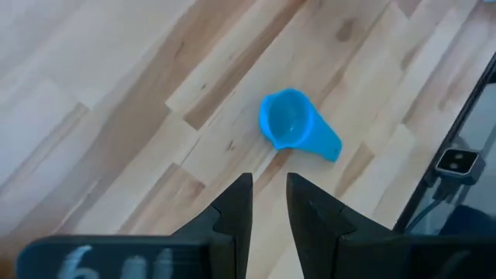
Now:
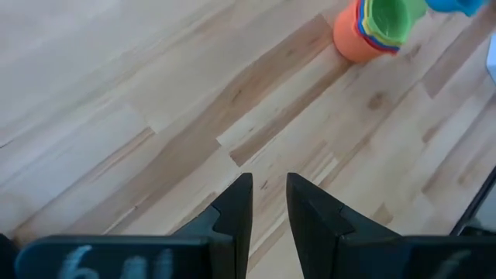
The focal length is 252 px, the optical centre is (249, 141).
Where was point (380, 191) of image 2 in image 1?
[358, 129]
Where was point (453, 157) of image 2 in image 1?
[434, 81]
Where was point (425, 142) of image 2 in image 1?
[404, 68]
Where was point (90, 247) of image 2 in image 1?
on the gripper
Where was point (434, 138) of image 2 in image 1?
[413, 63]
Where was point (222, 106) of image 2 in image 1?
[164, 64]
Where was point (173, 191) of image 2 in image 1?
[127, 170]
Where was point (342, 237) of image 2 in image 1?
on the gripper
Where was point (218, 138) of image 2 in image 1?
[167, 102]
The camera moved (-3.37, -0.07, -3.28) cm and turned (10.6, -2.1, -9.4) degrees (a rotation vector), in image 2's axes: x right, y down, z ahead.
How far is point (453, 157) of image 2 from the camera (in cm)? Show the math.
Same point in image 1: (434, 81)
Lens distortion: small
Corrected for the turn = (434, 81) rotated by (-10.6, 2.1, 9.4) degrees = (449, 159)
Parallax in x = 449 - 453 = -4 px, too small to triangulate
Estimated depth ~ 42.1 cm
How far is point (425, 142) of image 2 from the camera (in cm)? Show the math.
Same point in image 1: (404, 68)
Lens distortion: small
Corrected for the turn = (404, 68) rotated by (-10.6, 2.1, 9.4) degrees = (419, 142)
Parallax in x = 419 - 425 = -6 px, too small to triangulate
Estimated depth ~ 40.2 cm
